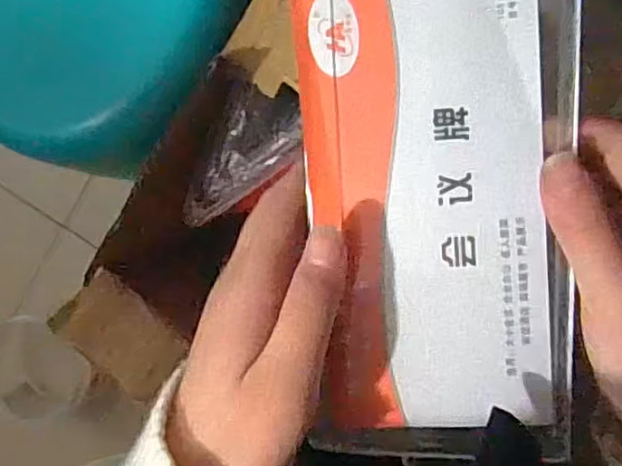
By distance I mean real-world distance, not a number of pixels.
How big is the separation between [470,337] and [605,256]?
61 mm

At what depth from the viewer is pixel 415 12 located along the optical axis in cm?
21.8

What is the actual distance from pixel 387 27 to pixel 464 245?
0.279ft

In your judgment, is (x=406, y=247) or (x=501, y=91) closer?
(x=501, y=91)

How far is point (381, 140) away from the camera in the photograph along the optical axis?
0.763ft

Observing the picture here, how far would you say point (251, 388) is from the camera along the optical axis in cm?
22.2

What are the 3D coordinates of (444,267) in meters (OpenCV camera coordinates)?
(0.050, 0.013, 0.240)

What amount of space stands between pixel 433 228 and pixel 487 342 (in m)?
0.049

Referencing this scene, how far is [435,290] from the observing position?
0.243m

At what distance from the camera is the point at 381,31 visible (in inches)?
8.75

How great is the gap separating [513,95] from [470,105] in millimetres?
16

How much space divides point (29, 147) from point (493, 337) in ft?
0.995

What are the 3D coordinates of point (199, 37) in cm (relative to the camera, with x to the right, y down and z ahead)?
(-6.7, -11.9, 38.9)

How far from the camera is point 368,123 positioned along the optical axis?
0.232m

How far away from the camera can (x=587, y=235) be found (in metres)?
0.212

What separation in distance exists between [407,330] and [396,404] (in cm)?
3.2

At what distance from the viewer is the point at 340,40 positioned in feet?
0.739

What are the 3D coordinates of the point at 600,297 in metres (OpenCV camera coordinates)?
(0.099, 0.022, 0.213)

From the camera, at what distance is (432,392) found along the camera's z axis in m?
0.254
